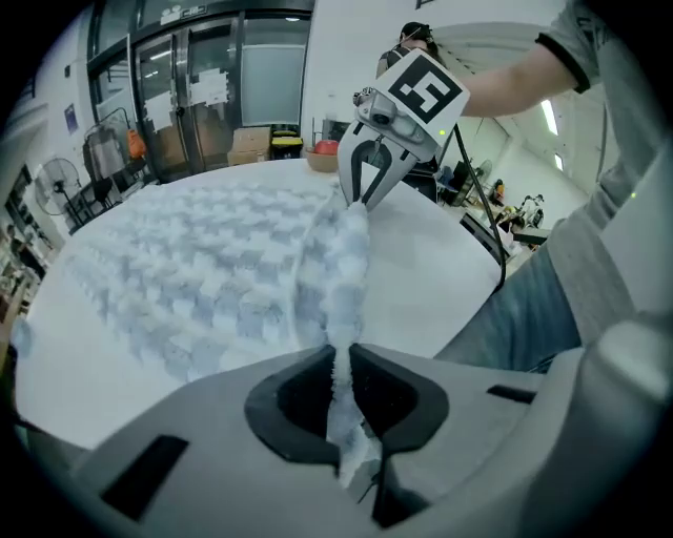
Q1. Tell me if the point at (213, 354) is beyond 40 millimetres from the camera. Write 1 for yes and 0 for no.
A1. 1

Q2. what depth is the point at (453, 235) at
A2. about 283 millimetres

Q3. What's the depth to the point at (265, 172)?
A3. about 364 millimetres

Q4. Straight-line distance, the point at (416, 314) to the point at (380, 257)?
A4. about 87 millimetres

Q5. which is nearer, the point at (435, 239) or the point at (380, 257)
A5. the point at (380, 257)

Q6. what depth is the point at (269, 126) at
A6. about 1930 millimetres

